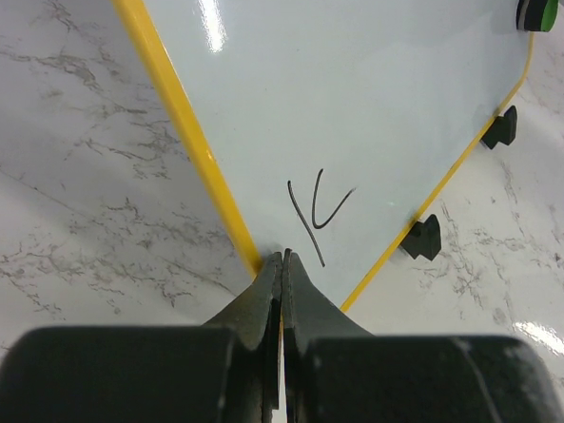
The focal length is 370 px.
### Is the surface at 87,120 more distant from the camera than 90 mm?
yes

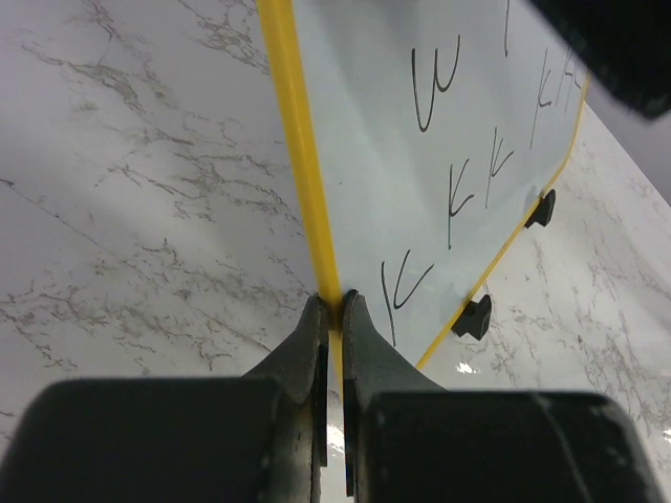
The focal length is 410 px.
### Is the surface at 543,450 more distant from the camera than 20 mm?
yes

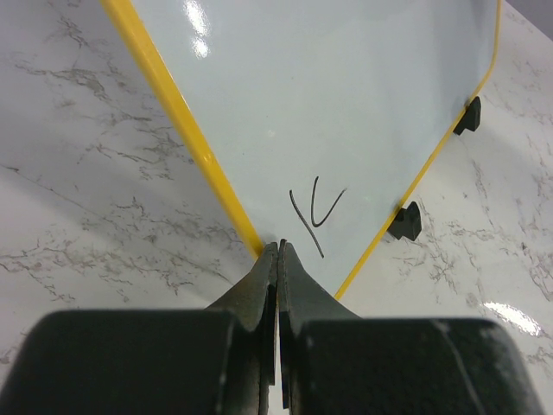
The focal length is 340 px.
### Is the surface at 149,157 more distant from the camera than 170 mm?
yes

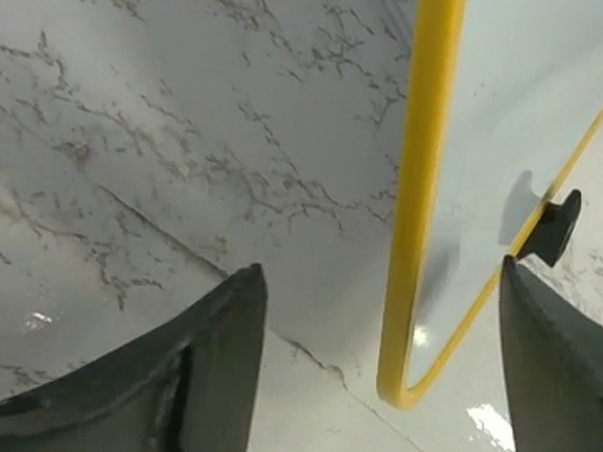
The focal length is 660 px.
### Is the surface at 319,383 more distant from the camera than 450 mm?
no

